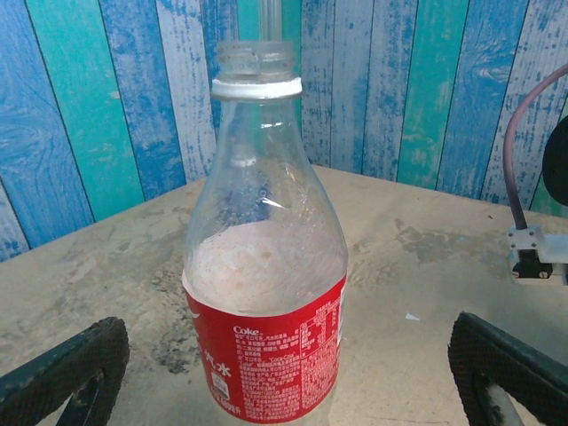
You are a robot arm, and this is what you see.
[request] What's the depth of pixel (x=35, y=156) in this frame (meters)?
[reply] Approximately 0.471 m.
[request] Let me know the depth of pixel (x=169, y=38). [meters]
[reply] Approximately 0.594 m.
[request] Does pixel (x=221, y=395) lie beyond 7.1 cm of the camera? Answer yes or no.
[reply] Yes.
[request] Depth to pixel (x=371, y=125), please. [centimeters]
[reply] Approximately 72.5 cm.
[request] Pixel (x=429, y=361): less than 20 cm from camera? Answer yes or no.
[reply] No.
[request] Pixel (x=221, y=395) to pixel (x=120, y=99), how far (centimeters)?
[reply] Approximately 53.0 cm.
